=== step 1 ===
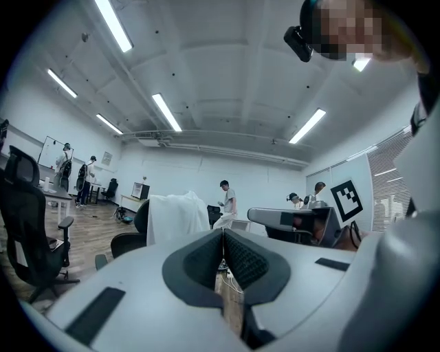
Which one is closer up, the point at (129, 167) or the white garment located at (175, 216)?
The white garment located at (175, 216)
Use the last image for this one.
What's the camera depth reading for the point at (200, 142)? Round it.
4.0 m
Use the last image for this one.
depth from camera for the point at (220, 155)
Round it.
4.0 m
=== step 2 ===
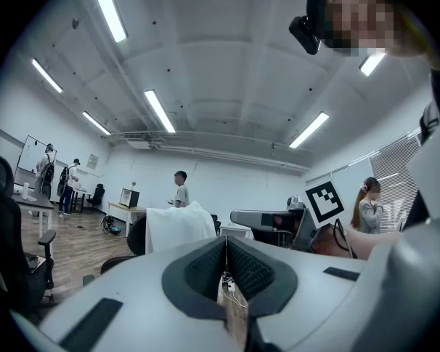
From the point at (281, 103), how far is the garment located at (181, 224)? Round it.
3.4 m
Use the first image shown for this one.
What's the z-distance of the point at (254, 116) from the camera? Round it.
3.0 m
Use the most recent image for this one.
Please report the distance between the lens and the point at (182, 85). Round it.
2.3 m
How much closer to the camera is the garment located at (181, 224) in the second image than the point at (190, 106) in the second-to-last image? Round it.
2.6 m
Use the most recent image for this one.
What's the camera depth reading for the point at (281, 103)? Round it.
2.4 m
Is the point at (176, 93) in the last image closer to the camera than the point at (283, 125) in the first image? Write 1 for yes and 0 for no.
1
